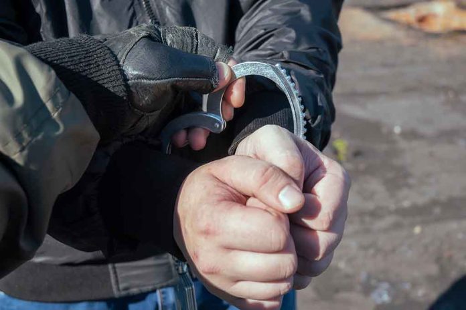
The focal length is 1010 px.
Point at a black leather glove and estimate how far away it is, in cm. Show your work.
Location: (134, 73)
Edges: (60, 79), (227, 61)
Apparent span = √((227 - 60)² + (79 - 61)²) = 168 px
Actual span ≈ 12.5 cm
Depth = focal length · actual span / apparent span = 1010 · 12.5 / 168 = 75.1 cm
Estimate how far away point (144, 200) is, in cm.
80.0
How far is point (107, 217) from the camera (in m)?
0.827
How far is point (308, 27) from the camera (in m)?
0.925
